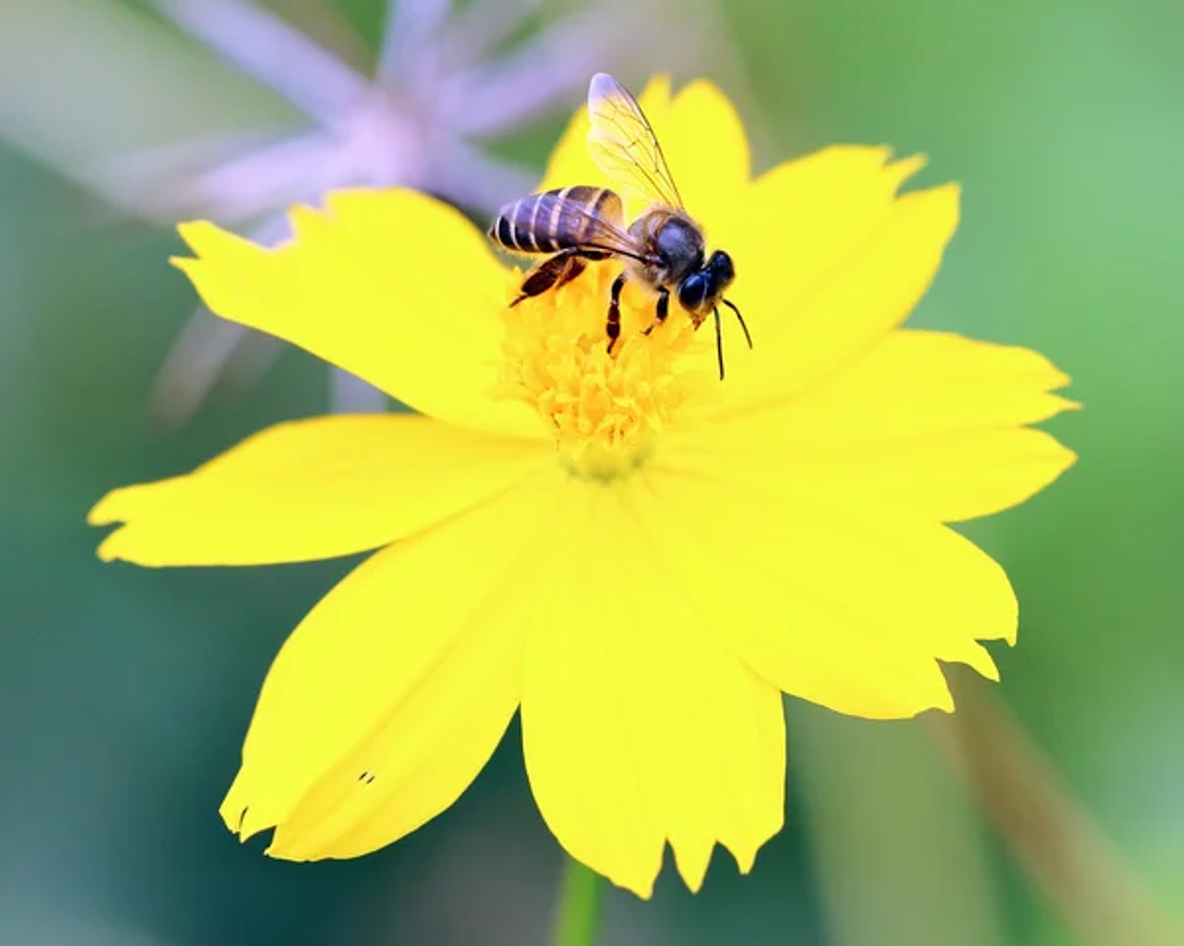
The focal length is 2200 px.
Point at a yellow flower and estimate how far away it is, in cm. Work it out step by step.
Position in the image: (604, 508)
Opposite edges: (107, 555), (1054, 374)
Size in pixels = √((1054 − 107)² + (555 − 374)²) = 964 px
True size ≈ 3.6 cm
Depth = focal length × true size / size in pixels = 2200 × 3.6 / 964 = 8.2 cm
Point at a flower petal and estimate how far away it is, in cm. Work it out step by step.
Position in the image: (314, 490)
Opposite edges: (93, 522), (543, 451)
Size in pixels = √((543 − 93)² + (522 − 451)²) = 456 px
True size ≈ 1.7 cm
Depth = focal length × true size / size in pixels = 2200 × 1.7 / 456 = 8.2 cm
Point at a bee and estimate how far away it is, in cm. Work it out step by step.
Position in the image: (604, 224)
Opposite edges: (589, 85), (723, 378)
Size in pixels = √((723 − 589)² + (378 − 85)²) = 322 px
True size ≈ 1.3 cm
Depth = focal length × true size / size in pixels = 2200 × 1.3 / 322 = 8.9 cm
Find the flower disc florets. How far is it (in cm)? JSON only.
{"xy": [594, 376], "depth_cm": 8.5}
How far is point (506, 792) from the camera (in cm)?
11.1
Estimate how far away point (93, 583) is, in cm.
11.2
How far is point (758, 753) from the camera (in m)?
0.075
